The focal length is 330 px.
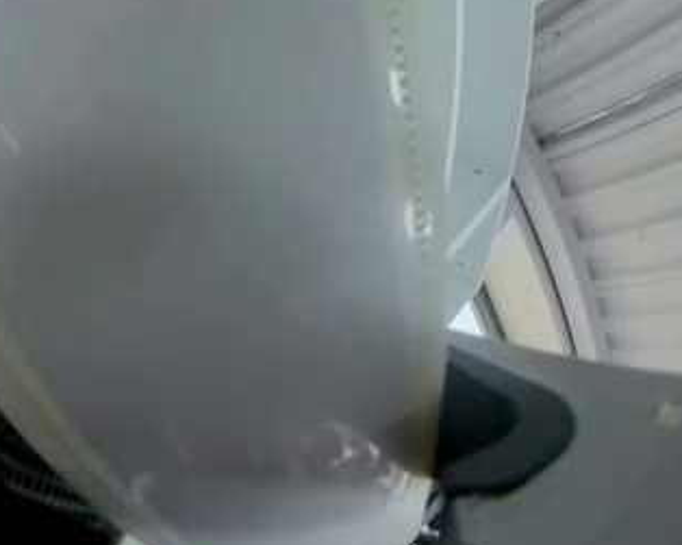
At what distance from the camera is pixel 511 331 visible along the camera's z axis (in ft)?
5.631

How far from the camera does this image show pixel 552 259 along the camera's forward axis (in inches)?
57.26

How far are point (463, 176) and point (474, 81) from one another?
0.173 m

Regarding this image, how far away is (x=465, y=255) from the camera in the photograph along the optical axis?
753 millimetres

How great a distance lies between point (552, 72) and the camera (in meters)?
1.144

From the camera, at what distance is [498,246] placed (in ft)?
4.946

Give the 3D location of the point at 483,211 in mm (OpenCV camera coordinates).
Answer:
(230, -87, 527)

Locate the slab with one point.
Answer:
(137, 146)

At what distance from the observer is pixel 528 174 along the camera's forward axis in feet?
4.280

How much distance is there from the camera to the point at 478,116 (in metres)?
0.552

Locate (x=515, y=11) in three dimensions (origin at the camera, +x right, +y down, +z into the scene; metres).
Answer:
(0.302, -0.370, 0.396)

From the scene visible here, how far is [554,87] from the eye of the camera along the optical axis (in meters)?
1.172
